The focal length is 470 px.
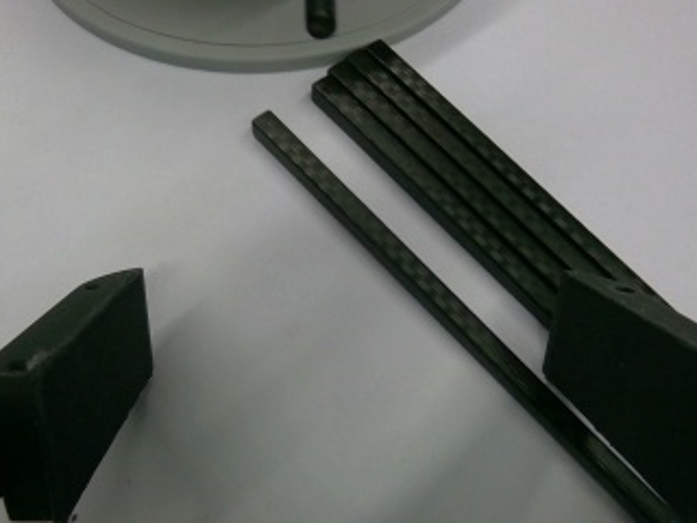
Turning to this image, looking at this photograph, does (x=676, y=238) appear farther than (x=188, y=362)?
Yes

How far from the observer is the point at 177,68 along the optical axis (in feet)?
0.42

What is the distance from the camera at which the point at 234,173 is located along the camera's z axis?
116 mm

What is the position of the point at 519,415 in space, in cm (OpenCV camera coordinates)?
(3.5, 3.2, 10.0)

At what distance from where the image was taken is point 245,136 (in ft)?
0.40

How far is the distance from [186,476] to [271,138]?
0.08 m

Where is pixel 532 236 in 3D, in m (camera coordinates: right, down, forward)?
(0.042, -0.006, 0.112)

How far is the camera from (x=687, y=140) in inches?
5.13

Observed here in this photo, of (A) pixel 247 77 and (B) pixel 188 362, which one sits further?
(A) pixel 247 77

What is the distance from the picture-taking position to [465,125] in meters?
0.12

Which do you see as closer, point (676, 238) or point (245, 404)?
point (245, 404)

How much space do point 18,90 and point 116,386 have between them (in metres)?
0.10

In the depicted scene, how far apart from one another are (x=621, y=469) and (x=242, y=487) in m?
0.07

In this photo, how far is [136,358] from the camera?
80 millimetres

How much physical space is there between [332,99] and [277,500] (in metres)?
0.09

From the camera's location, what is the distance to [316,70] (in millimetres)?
130

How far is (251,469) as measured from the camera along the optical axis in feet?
0.30

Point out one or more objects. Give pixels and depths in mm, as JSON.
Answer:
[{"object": "white worktop", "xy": [9, 164], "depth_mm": 113}, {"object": "black strips", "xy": [456, 201], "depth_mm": 114}]
